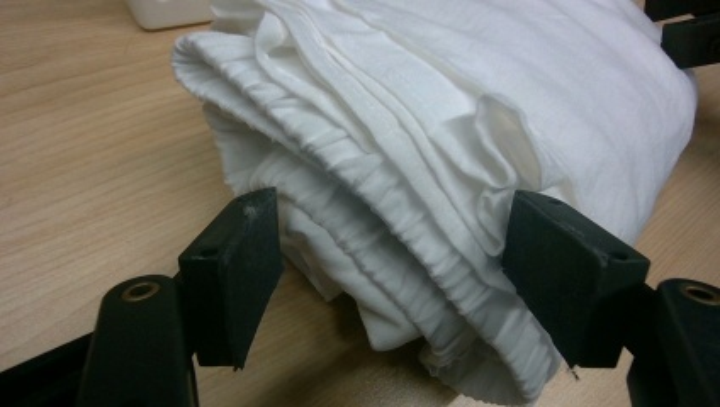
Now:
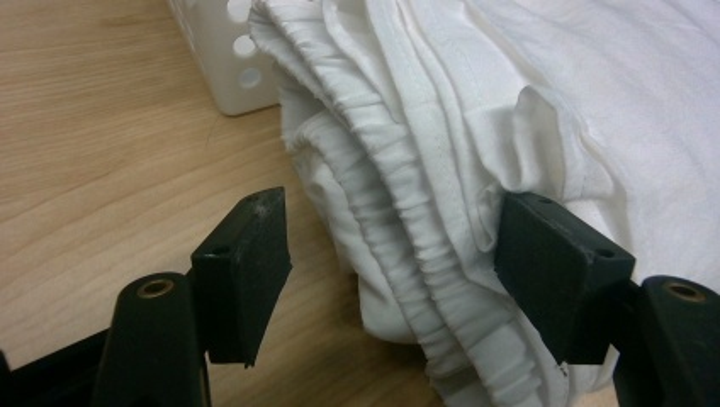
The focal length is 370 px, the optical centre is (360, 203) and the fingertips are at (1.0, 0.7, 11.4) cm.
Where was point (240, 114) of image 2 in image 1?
[157, 29]
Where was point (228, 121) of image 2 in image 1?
[146, 34]
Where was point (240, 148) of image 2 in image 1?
[157, 55]
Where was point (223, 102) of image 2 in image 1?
[141, 16]
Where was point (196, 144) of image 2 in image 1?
[115, 49]
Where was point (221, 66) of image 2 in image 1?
out of view
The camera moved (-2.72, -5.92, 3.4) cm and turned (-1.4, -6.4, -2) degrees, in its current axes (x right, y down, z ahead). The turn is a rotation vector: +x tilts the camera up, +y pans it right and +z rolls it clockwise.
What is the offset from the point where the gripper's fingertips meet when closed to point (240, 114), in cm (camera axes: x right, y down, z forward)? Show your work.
In image 1: (157, 29)
Lens distortion: small
Without the rotation = (157, 29) rotated by (1.4, 6.4, 2) degrees = (212, 21)
Parallax in y = 21 - 114 = -93 px
Pixels from centre = 21 - 203 = -182 px
Depth = (focal length * move down - pixels from centre * move ahead) / parallax = (370 * (-5.92) - (-182) * 3.4) / (-93) = (-2190.4 - (-618.8)) / (-93) = -1571.6 / (-93) = 16.9 cm
Right of the camera = (x - centre x) * depth / focal length = (240 - 360) * 16.9 / 370 = -5.5 cm
Down from the camera = (y - centre y) * depth / focal length = (114 - 203) * 16.9 / 370 = -4.1 cm
From the fingertips = (right, down, depth) - fingertips = (-5.5, -4.1, 16.9) - (1.0, 0.7, 11.4) = (-6.5, -4.8, 5.5) cm
Would closing now pinch that exact spot? no
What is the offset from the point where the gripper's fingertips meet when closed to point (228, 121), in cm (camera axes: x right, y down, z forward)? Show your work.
In image 1: (146, 34)
Lens distortion: small
Without the rotation = (146, 34) rotated by (1.4, 6.4, 2) degrees = (202, 26)
Parallax in y = 26 - 121 = -95 px
Pixels from centre = 26 - 203 = -177 px
Depth = (focal length * move down - pixels from centre * move ahead) / parallax = (370 * (-5.92) - (-177) * 3.4) / (-95) = (-2190.4 - (-601.8)) / (-95) = -1588.6 / (-95) = 16.7 cm
Right of the camera = (x - centre x) * depth / focal length = (228 - 360) * 16.7 / 370 = -6.0 cm
Down from the camera = (y - centre y) * depth / focal length = (121 - 203) * 16.7 / 370 = -3.7 cm
From the fingertips = (right, down, depth) - fingertips = (-6.0, -3.7, 16.7) - (1.0, 0.7, 11.4) = (-7.0, -4.4, 5.3) cm
Would closing now pinch that exact spot? no
